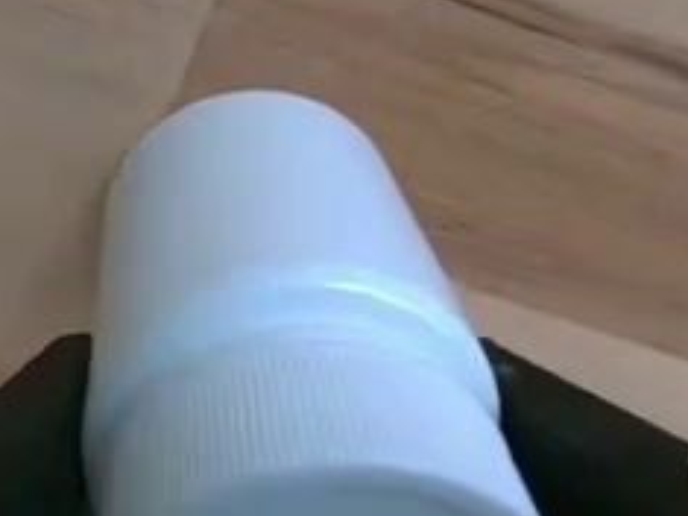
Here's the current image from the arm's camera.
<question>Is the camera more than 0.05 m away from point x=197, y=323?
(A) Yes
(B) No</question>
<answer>(A)</answer>
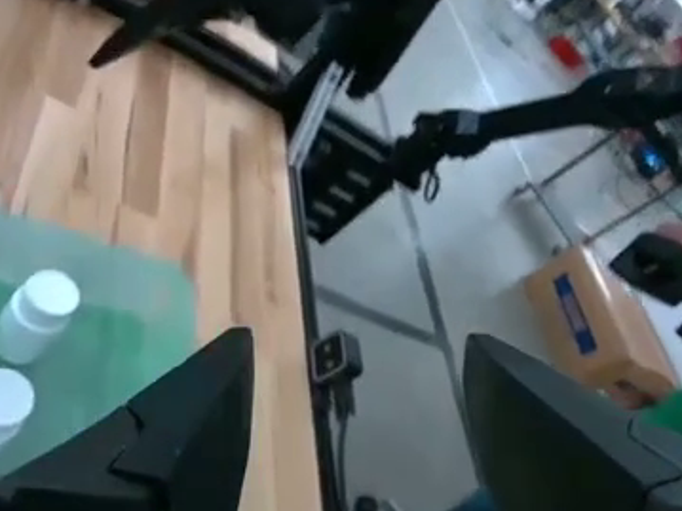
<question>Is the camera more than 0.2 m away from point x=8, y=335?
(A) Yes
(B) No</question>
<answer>(A)</answer>
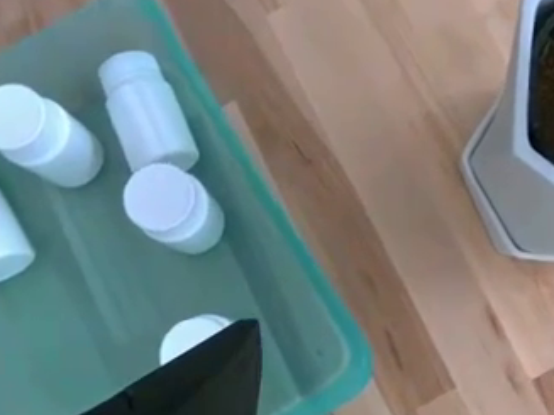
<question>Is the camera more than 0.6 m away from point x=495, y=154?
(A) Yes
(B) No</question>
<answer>(B)</answer>
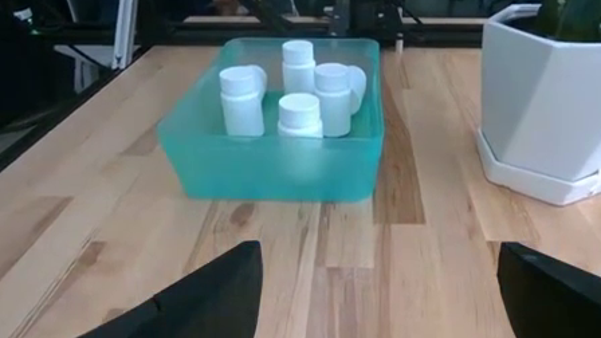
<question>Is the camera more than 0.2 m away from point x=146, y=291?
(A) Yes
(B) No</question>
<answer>(A)</answer>
